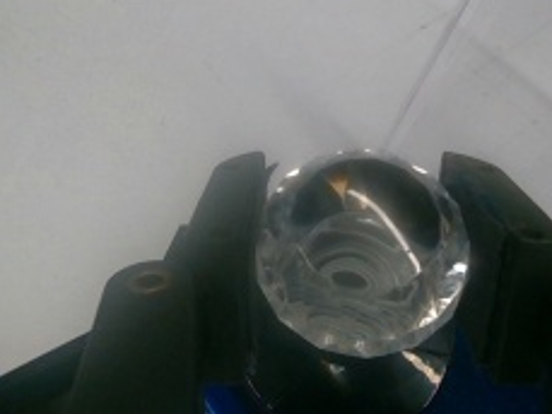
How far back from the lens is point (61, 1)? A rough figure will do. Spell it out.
Twenty-two centimetres
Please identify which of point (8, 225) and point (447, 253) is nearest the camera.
Point (447, 253)
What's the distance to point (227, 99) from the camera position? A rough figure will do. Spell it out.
Nineteen centimetres
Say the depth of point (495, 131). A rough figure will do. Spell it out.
Eighteen centimetres
